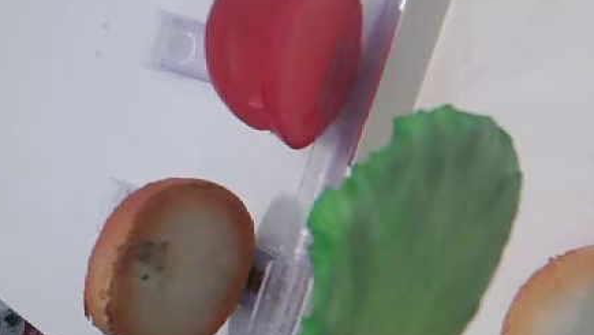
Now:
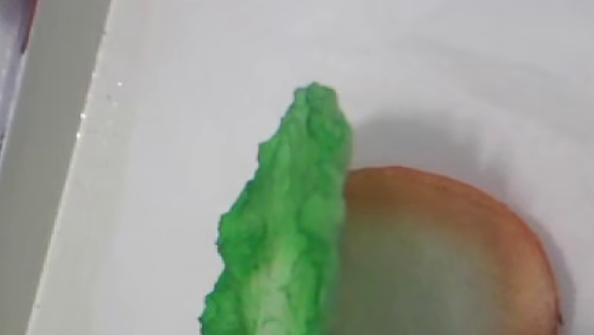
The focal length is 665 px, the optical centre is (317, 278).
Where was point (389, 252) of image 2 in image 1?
out of view
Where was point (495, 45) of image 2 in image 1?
out of view
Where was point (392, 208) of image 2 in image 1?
out of view
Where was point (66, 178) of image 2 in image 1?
hidden
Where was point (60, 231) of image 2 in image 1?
hidden
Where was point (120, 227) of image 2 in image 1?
hidden
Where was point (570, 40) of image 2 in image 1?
out of view
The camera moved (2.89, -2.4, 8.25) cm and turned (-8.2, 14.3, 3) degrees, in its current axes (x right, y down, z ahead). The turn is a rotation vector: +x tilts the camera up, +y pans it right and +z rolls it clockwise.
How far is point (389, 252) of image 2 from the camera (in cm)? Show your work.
Same point in image 1: out of view, so can't triangulate
Estimated depth: about 18.7 cm
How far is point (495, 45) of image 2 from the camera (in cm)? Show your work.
Same point in image 1: out of view, so can't triangulate
Estimated depth: about 18.9 cm
